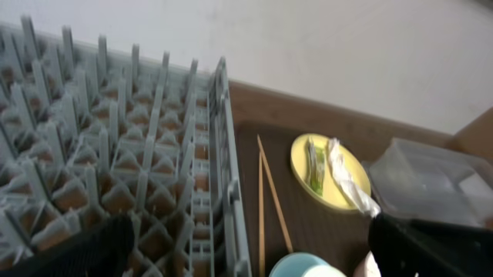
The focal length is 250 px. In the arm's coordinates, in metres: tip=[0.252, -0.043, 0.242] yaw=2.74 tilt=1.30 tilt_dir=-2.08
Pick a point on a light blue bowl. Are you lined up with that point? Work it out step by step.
Light blue bowl: pixel (295, 264)
Where the gripper would land, going straight down: below the image
Offset right in the image ≈ 0.145 m
Offset up in the image ≈ 0.078 m
Image right, in the arm's axes = (cos(yaw), sin(yaw)) = (cos(2.74), sin(2.74)) = (-0.920, 0.391)
Image up, in the arm's axes = (-sin(yaw), cos(yaw)) = (-0.391, -0.920)
Move = offset right × image right + offset up × image up = 0.145 × (-0.920, 0.391) + 0.078 × (-0.391, -0.920) = (-0.164, -0.015) m
Target = tip + move = (0.252, -0.043) + (-0.164, -0.015) = (0.088, -0.058) m
Length of the move = √((-0.164)² + (-0.015)²) = 0.165 m
Lined up (within 0.02 m)? 0.165 ≥ 0.02, so no
